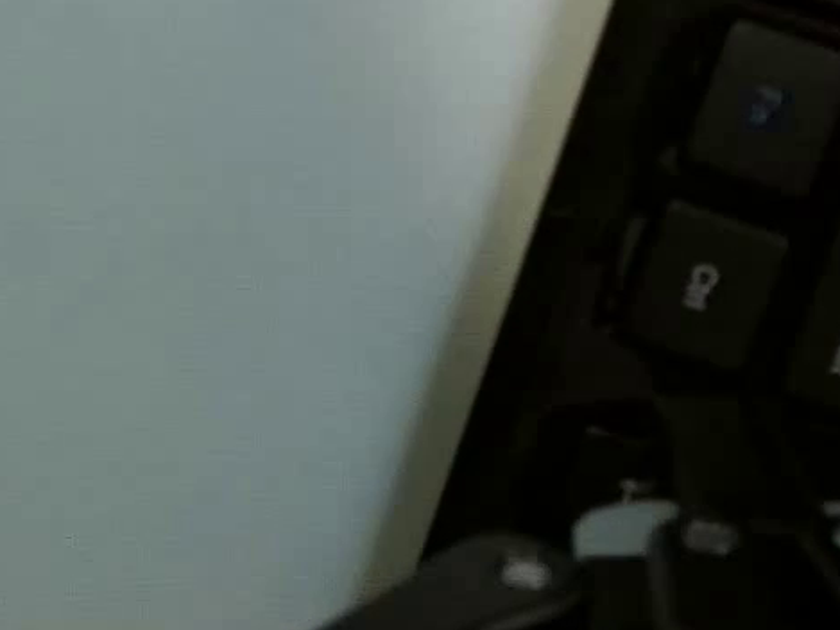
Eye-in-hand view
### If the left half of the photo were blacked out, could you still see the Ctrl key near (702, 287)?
yes

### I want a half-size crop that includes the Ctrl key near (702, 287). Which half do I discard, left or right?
left

